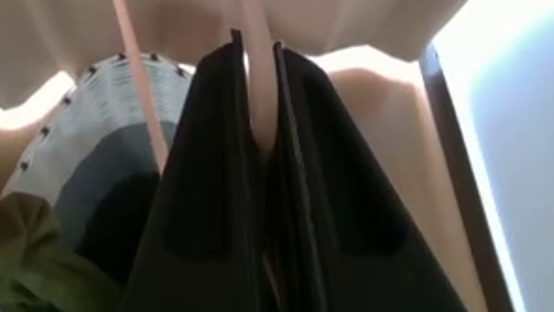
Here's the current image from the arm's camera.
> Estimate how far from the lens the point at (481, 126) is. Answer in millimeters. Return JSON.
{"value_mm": 995}
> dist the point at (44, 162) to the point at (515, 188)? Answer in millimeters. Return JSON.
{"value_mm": 671}
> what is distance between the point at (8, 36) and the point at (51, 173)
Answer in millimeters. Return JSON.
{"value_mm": 287}
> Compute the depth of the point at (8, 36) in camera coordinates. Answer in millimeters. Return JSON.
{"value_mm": 823}
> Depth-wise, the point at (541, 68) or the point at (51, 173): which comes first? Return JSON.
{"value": "point at (51, 173)"}
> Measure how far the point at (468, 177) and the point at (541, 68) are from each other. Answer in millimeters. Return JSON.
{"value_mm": 237}
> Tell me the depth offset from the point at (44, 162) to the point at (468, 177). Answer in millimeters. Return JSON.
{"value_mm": 383}
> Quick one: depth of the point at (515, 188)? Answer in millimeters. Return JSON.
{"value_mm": 946}
